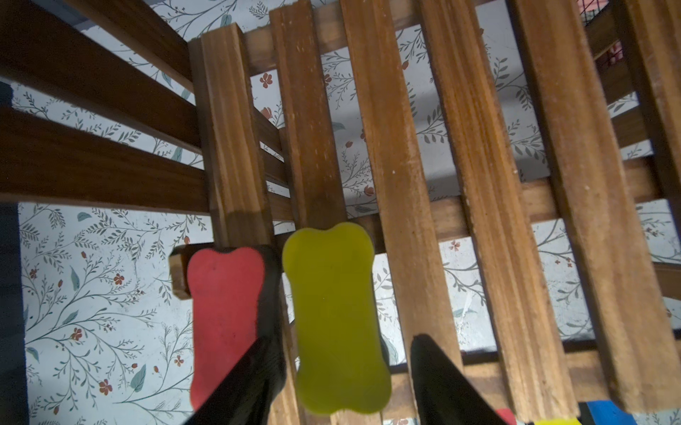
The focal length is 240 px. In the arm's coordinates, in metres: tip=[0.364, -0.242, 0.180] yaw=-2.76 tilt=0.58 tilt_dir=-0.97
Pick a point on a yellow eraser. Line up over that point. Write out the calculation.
Yellow eraser: at (332, 294)
Where the gripper would land: (340, 346)
Offset right in the image ~ -0.004 m
Offset up in the image ~ 0.020 m
Image right, in the arm's axes = (cos(yaw), sin(yaw)) = (cos(-2.76), sin(-2.76)) = (-0.928, -0.372)
Image up, in the arm's axes = (-sin(yaw), cos(yaw)) = (0.372, -0.928)
Move = offset right * image right + offset up * image up = -0.004 * (-0.928, -0.372) + 0.020 * (0.372, -0.928) = (0.011, -0.017) m
Target = tip + move = (0.364, -0.242) + (0.011, -0.017) = (0.375, -0.259) m
Distance to move = sqrt(0.011**2 + (-0.017)**2) = 0.02025 m
Lined up before the move (within 0.02 m)? 0.02025 >= 0.02, so no
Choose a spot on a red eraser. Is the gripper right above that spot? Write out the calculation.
Red eraser: at (221, 313)
Where the gripper would land: (340, 346)
Offset right in the image ~ -0.053 m
Offset up in the image ~ 0.010 m
Image right, in the arm's axes = (cos(yaw), sin(yaw)) = (cos(-2.76), sin(-2.76)) = (-0.928, -0.372)
Image up, in the arm's axes = (-sin(yaw), cos(yaw)) = (0.372, -0.928)
Move = offset right * image right + offset up * image up = -0.053 * (-0.928, -0.372) + 0.010 * (0.372, -0.928) = (0.053, 0.010) m
Target = tip + move = (0.364, -0.242) + (0.053, 0.010) = (0.417, -0.232) m
Distance to move = sqrt(0.053**2 + 0.010**2) = 0.054 m
Lined up (within 0.02 m)? 0.054 >= 0.02, so no
